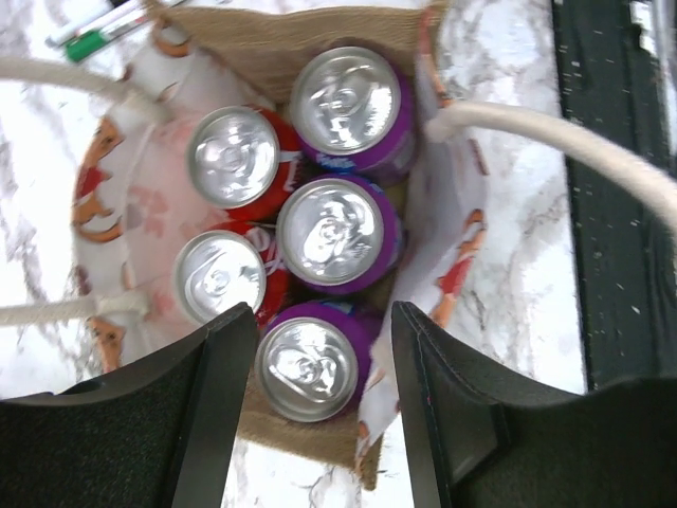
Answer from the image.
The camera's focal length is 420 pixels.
Query: If I'm looking through this camera, how far away is the point at (573, 123)? Don't use digits.
Result: twenty-nine centimetres
Query: Which is the more distant of the point at (298, 248) and the point at (527, 116)?
Result: the point at (298, 248)
Query: Say how much deeper the point at (461, 248) sits than the point at (122, 422). Don't use digits.
Result: twelve centimetres
Query: From the point at (573, 123), how far is the point at (298, 248)? Don't use digits.
Result: twenty-two centimetres
Query: Distance from camera: which is greater, the point at (237, 238) or the point at (57, 267)?
Result: the point at (57, 267)
Query: need distance the point at (527, 116) to the point at (237, 238)
Don't use digits.
Result: fifteen centimetres
